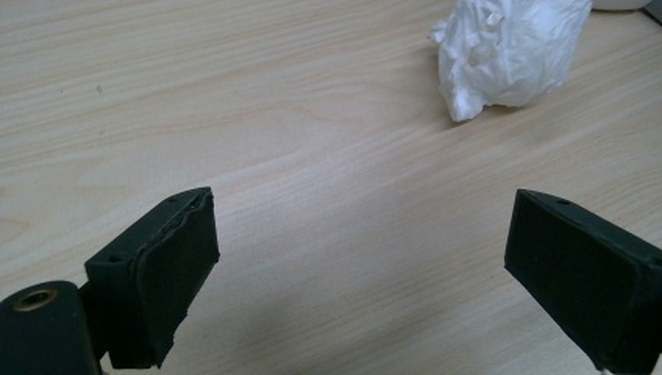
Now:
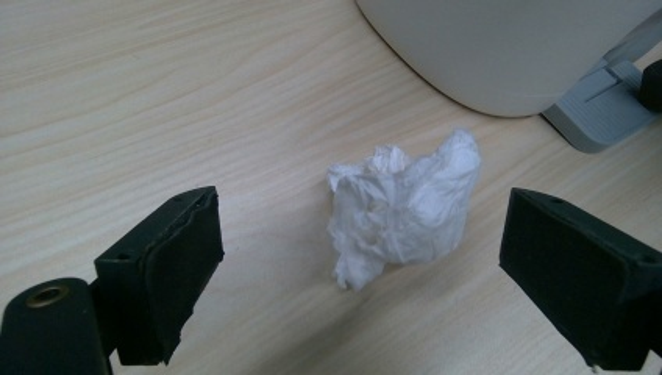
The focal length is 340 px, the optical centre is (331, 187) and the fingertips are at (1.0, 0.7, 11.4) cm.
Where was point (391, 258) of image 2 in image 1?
[498, 80]
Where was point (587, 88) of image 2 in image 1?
out of view
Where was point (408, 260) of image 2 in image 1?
[515, 81]
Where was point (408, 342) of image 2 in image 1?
[504, 175]
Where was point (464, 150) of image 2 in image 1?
out of view
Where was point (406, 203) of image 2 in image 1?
[522, 15]
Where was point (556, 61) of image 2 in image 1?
out of view
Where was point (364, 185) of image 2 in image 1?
[481, 3]
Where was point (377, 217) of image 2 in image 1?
[490, 35]
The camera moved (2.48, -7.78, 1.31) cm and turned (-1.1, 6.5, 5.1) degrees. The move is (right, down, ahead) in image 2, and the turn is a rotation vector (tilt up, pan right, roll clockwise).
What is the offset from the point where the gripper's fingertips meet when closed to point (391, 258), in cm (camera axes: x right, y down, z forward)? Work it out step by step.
Match in image 1: (498, 80)
Lens distortion: small
With the camera's turn undone = (498, 80) rotated by (1.1, -6.5, -5.1) degrees = (444, 66)
Shift in y = 66 - 258 = -192 px
Pixels from centre = 66 - 187 = -121 px
Depth = (focal length * move down - pixels from centre * move ahead) / shift = (340 * (-7.78) - (-121) * 1.31) / (-192) = (-2645.2 - (-158.51)) / (-192) = -2486.69 / (-192) = 13.0 cm
Right of the camera = (x - centre x) * depth / focal length = (391 - 331) * 13.0 / 340 = 2.3 cm
Down from the camera = (y - centre y) * depth / focal length = (258 - 187) * 13.0 / 340 = 2.7 cm
From the fingertips = (right, down, depth) - fingertips = (2.3, 2.7, 13.0) - (1.0, 0.7, 11.4) = (1.3, 2.0, 1.6) cm
Between the fingers? no
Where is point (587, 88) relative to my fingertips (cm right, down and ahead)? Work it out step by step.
Match in image 1: out of view, so can't triangulate
Estimated depth ~ 19.5 cm
Right of the camera ~ 14.9 cm
Down from the camera ~ -5.8 cm
From the fingertips = (right, down, depth) - fingertips = (14.9, -5.8, 19.5) - (1.0, 0.7, 11.4) = (13.9, -6.5, 8.1) cm
Between the fingers? no
